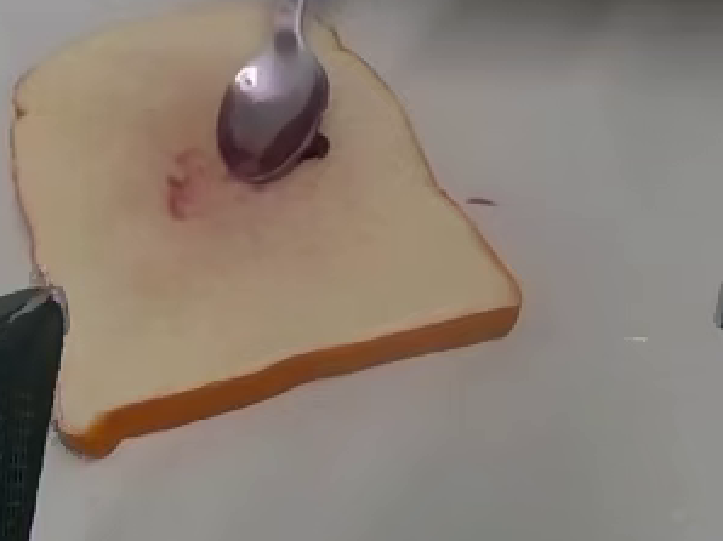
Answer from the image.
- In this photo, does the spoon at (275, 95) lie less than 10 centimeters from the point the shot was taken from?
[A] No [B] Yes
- [A]
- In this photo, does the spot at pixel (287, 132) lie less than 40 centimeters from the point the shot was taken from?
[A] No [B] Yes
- [B]
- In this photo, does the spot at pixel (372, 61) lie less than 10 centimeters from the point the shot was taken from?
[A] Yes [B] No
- [B]
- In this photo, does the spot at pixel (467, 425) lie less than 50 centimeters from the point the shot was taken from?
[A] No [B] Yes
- [B]
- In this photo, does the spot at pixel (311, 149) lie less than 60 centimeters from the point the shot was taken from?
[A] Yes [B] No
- [A]
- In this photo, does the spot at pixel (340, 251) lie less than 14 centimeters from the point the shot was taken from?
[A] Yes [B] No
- [B]
